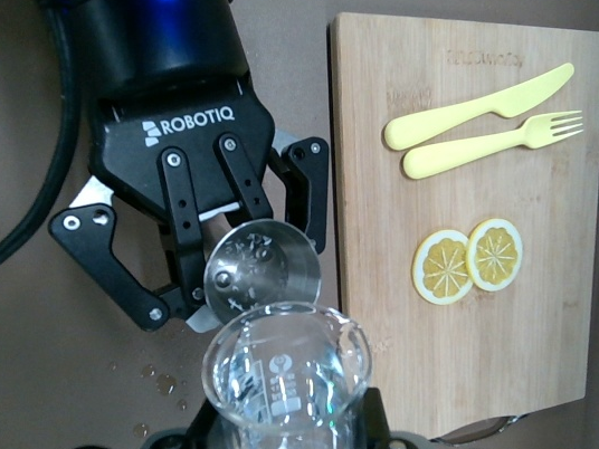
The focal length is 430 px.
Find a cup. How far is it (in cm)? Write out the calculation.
Pixel: (287, 368)
Opposite edges: (218, 411), (360, 411)
Span in pixels = 360 - 218 = 142 px
True span: about 4.5 cm
Depth = focal length * true span / span in pixels = 430 * 4.5 / 142 = 13.6 cm
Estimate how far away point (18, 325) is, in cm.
26.9
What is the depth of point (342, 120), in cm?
29.6
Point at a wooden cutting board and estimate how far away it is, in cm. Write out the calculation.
Pixel: (494, 354)
Opposite edges: (449, 431), (469, 22)
Span in pixels = sqrt((469 - 449)^2 + (431 - 22)^2) = 409 px
True span: about 32.4 cm
Depth = focal length * true span / span in pixels = 430 * 32.4 / 409 = 34.1 cm
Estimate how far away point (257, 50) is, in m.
0.287
